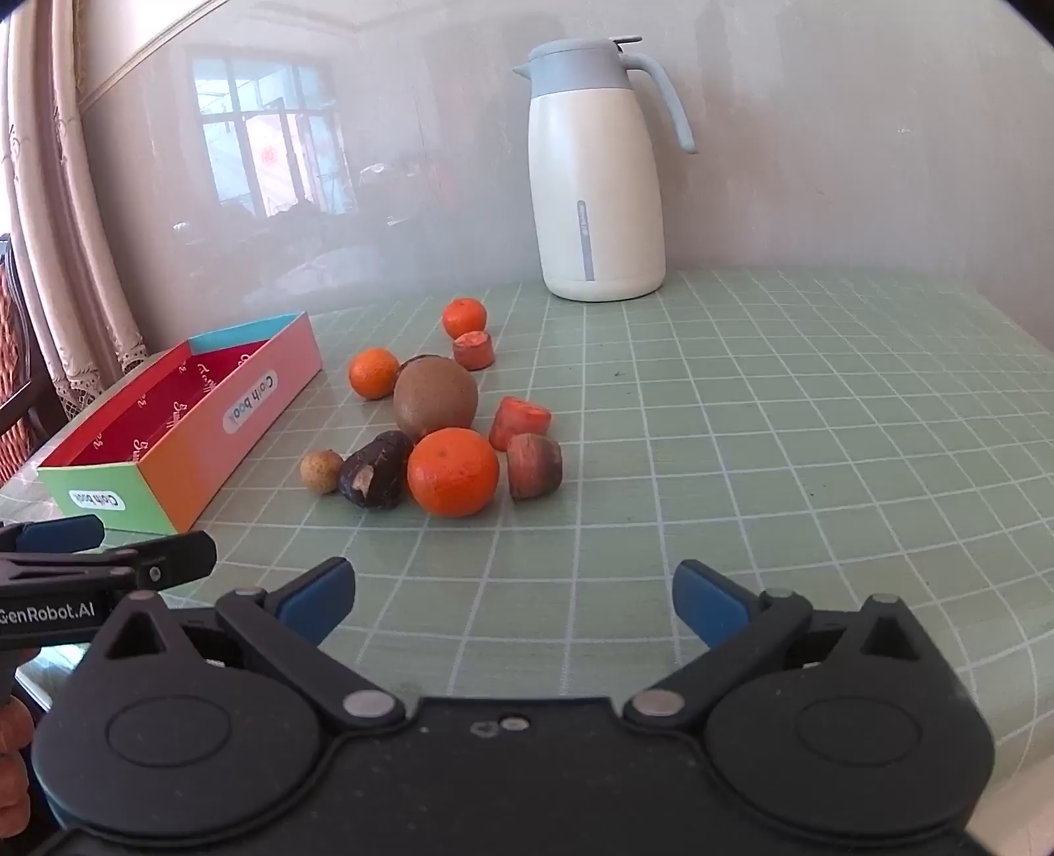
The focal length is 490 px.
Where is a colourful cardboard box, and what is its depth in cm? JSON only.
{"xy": [148, 459], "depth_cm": 22.6}
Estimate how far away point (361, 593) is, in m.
0.199
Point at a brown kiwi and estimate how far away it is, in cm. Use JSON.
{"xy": [437, 394], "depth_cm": 26.9}
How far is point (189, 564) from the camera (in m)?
0.149
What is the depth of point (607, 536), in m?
0.210
